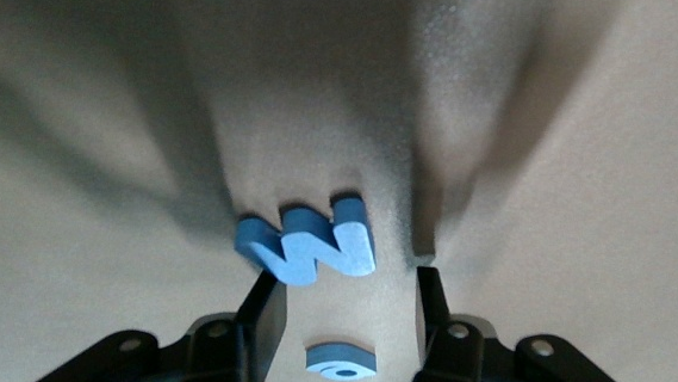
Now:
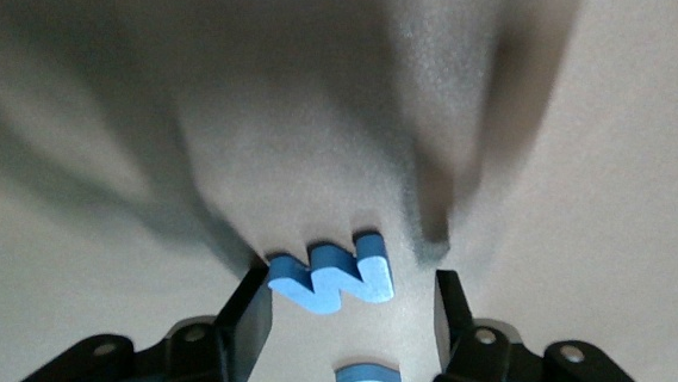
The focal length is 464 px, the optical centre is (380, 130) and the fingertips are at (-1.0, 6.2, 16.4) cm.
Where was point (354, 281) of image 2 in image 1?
[330, 249]
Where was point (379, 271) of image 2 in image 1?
[358, 240]
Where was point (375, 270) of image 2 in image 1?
[354, 238]
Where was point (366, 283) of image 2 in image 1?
[344, 253]
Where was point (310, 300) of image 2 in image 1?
[282, 269]
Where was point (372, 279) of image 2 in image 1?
[350, 249]
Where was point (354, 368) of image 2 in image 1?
[327, 347]
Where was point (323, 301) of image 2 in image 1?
[297, 271]
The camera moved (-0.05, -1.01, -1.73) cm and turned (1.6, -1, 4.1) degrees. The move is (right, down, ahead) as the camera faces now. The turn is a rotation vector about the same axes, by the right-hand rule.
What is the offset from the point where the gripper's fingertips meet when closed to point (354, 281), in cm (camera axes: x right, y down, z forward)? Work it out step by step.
In image 1: (330, 249)
Lens distortion: small
Without the rotation = (330, 249) rotated by (-1.6, 1, -4.1) degrees = (347, 266)
Shift in y = 266 − 281 = -15 px
Pixels from centre = 266 − 130 = 136 px
Depth = (focal length × move down − pixels from centre × move ahead) ÷ shift = (464 × (-1.01) − 136 × (-1.73)) ÷ (-15) = (-468.64 − (-235.28)) ÷ (-15) = -233.36 ÷ (-15) = 15.6 cm
Right of the camera = (x − centre x) × depth ÷ focal length = (354 − 380) × 15.6 ÷ 464 = -0.9 cm
Down from the camera = (y − centre y) × depth ÷ focal length = (281 − 130) × 15.6 ÷ 464 = 5.1 cm
Offset = (right, down, depth) − fingertips = (-0.9, 5.1, 15.6) − (-1.0, 6.2, 16.4) = (0.1, -1.1, -0.8) cm
Between the fingers? maybe
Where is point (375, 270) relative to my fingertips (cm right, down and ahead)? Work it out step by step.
In image 1: (354, 238)
Lens distortion: small
Without the rotation = (354, 238) rotated by (-1.6, 1, -4.1) degrees = (370, 253)
Shift in y = 253 − 270 = -17 px
Pixels from centre = 253 − 130 = 123 px
Depth = (focal length × move down − pixels from centre × move ahead) ÷ shift = (464 × (-1.01) − 123 × (-1.73)) ÷ (-17) = (-468.64 − (-212.79)) ÷ (-17) = -255.85 ÷ (-17) = 15.0 cm
Right of the camera = (x − centre x) × depth ÷ focal length = (375 − 380) × 15.0 ÷ 464 = -0.2 cm
Down from the camera = (y − centre y) × depth ÷ focal length = (270 − 130) × 15.0 ÷ 464 = 4.5 cm
Offset = (right, down, depth) − fingertips = (-0.2, 4.5, 15.0) − (-1.0, 6.2, 16.4) = (0.8, -1.7, -1.4) cm
Between the fingers? maybe
